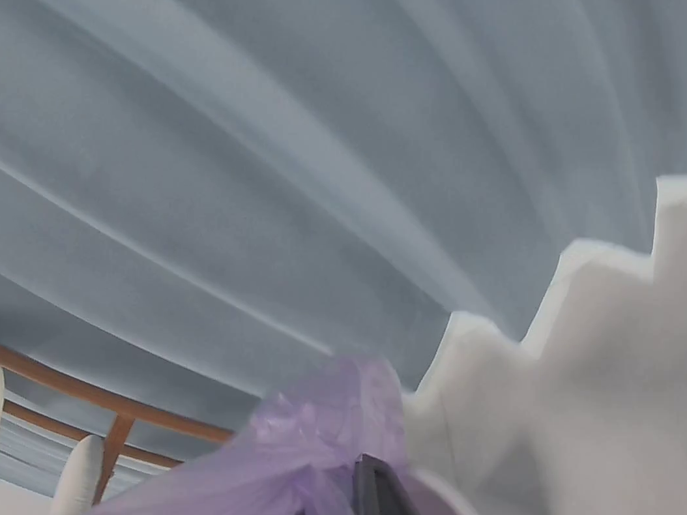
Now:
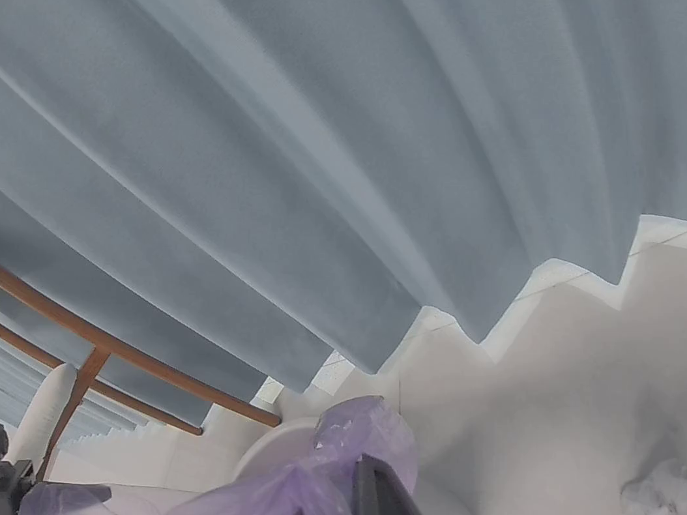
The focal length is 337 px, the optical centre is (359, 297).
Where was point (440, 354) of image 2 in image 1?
[477, 359]
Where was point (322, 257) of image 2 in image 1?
[342, 281]
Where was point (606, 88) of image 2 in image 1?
[615, 56]
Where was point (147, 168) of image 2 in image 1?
[141, 218]
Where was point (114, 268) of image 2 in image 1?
[122, 329]
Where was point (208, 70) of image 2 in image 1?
[190, 101]
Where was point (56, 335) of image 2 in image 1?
[73, 408]
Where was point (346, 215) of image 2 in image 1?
[359, 233]
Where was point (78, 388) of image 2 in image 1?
[108, 456]
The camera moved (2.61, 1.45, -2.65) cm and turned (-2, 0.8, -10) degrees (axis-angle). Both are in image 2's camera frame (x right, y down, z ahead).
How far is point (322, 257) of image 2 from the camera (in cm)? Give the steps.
Match in image 1: (342, 281)
Lens distortion: small
Corrected for the turn = (342, 281) rotated by (2, -0.8, 10) degrees = (341, 266)
Shift in x = 341 - 322 = 19 px
Pixels from centre = 341 - 359 = -18 px
Depth = (focal length · move right - pixels from centre · move ahead) / shift = (337 · 2.61 - (-18) · (-2.65)) / 19 = (879.57 - 47.7) / 19 = 831.87 / 19 = 43.8 cm
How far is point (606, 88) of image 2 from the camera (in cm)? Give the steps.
Match in image 1: (615, 56)
Lens distortion: too large to triangulate
Depth by eye ≈ 21.6 cm
